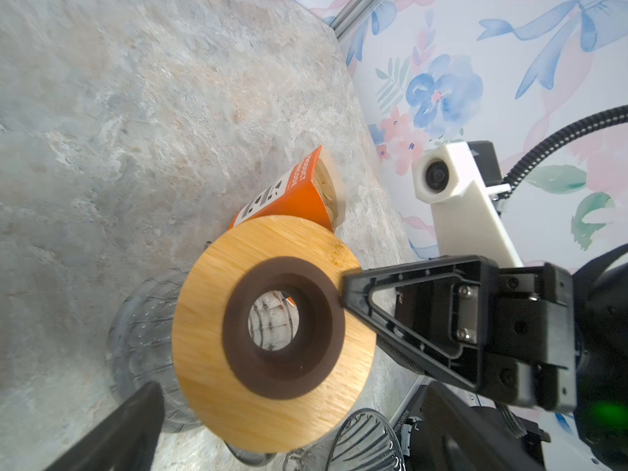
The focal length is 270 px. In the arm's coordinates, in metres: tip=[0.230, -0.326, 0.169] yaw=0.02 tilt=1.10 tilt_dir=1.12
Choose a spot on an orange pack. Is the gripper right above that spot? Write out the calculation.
Orange pack: pixel (306, 194)
Where the gripper would land: (248, 394)
Offset right in the picture ≈ 0.055 m
Offset up in the picture ≈ 0.129 m
Picture right, in the arm's axes = (cos(yaw), sin(yaw)) = (cos(0.02), sin(0.02)) = (1.000, 0.020)
Picture up, in the arm's axes = (-sin(yaw), cos(yaw)) = (-0.020, 1.000)
Move = offset right × picture right + offset up × picture up = 0.055 × (1.000, 0.020) + 0.129 × (-0.020, 1.000) = (0.052, 0.130) m
Goal = tip + move = (0.230, -0.326) + (0.052, 0.130) = (0.282, -0.196) m
Length of the move = √(0.052² + 0.130²) = 0.140 m
Lined up (within 0.02 m)? 0.140 ≥ 0.02, so no
